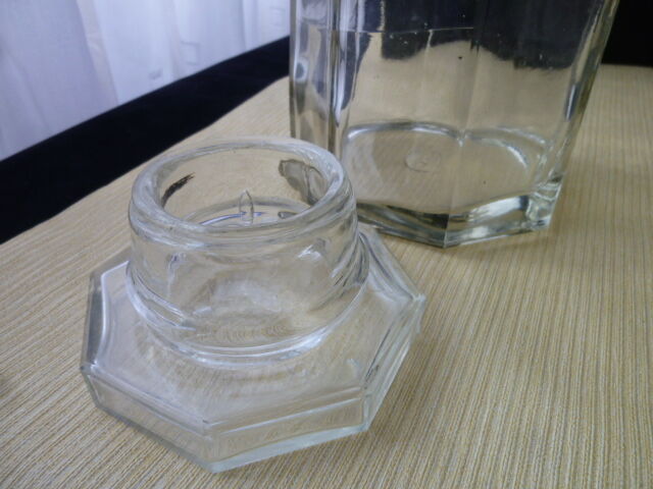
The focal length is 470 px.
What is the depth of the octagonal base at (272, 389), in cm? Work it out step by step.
Endpoints: (80, 364), (418, 329)
Real size ≈ 12.5 cm
Size in pixels = √((418 - 80)² + (364 - 329)²) = 340 px
Distance = focal length × real size / size in pixels = 470 × 12.5 / 340 = 17.3 cm
